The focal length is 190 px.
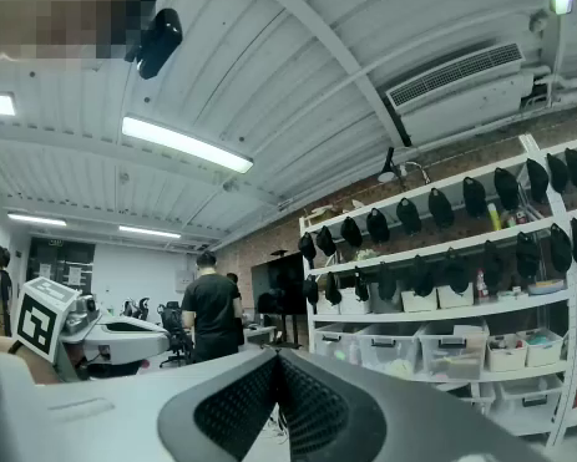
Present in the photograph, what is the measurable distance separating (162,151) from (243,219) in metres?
2.41

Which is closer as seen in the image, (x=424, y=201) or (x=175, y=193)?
(x=424, y=201)

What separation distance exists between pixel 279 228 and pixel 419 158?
2.27 m

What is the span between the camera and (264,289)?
100.27 inches

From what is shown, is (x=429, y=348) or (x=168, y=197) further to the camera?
(x=168, y=197)

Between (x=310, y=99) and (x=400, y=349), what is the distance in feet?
7.01

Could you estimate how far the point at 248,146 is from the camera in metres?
2.12

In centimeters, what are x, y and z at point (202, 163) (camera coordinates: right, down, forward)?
(-110.6, -90.4, 228.9)

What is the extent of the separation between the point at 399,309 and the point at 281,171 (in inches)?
87.92

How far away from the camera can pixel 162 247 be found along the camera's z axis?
15.504 ft

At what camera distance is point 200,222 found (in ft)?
13.36

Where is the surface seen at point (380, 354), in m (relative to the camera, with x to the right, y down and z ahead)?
(0.649, 0.824, 1.049)

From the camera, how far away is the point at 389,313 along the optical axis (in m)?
1.19

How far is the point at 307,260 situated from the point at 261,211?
2.22 metres

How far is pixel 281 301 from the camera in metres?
2.27

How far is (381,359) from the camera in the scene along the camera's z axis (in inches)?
40.95

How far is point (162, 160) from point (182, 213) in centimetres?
182.5

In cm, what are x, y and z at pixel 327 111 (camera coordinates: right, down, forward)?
(38.9, -120.3, 174.7)

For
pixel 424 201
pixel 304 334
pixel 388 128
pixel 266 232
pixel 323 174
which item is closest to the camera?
pixel 424 201

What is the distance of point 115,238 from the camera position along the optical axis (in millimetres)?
3874

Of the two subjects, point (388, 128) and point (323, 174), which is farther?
point (323, 174)

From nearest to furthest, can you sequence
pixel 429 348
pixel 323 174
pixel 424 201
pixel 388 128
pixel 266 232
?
pixel 429 348, pixel 424 201, pixel 388 128, pixel 323 174, pixel 266 232

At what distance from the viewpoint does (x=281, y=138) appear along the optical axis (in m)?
2.08
